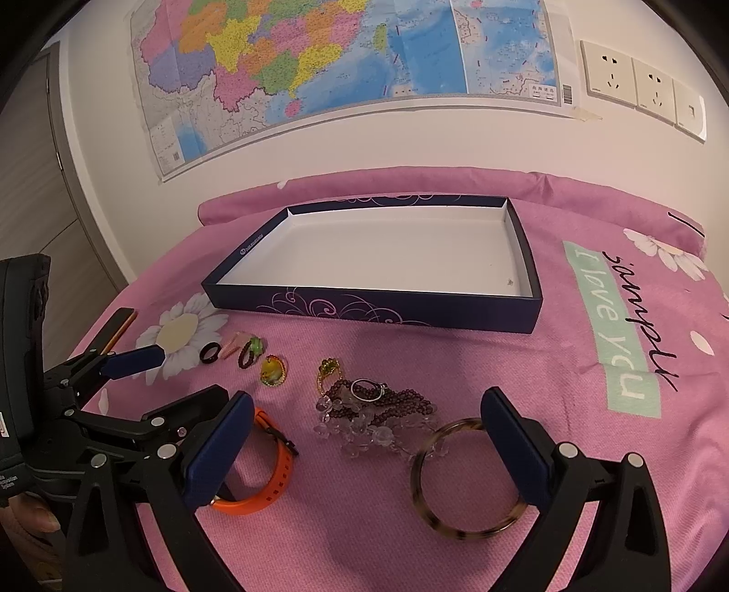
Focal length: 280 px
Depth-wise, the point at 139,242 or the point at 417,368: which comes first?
The point at 417,368
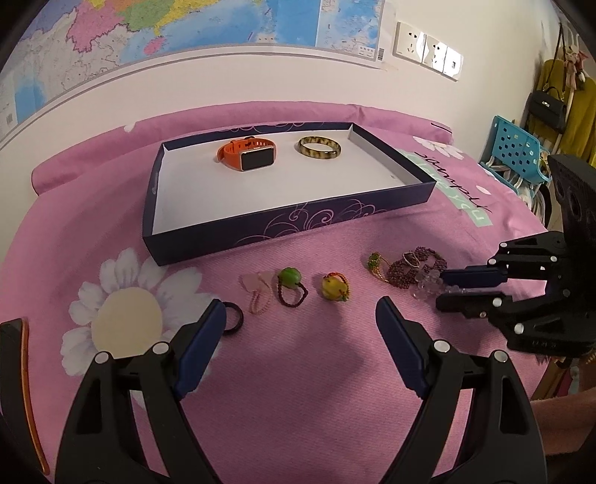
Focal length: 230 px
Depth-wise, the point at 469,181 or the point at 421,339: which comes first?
The point at 421,339
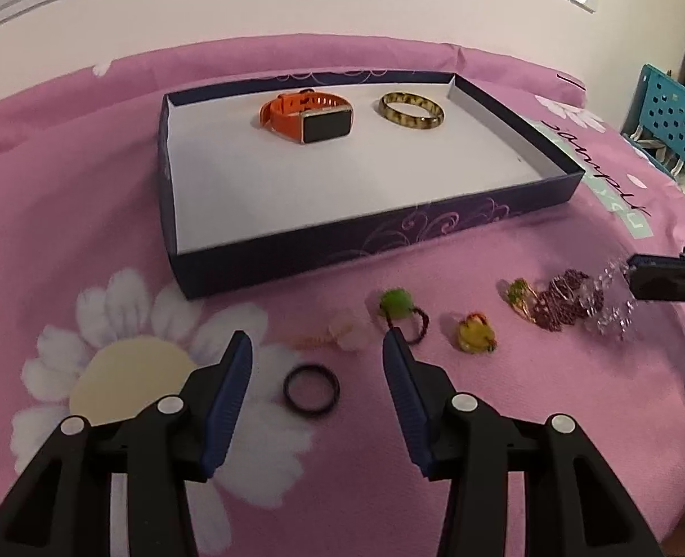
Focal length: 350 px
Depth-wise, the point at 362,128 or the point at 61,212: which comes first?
The point at 61,212
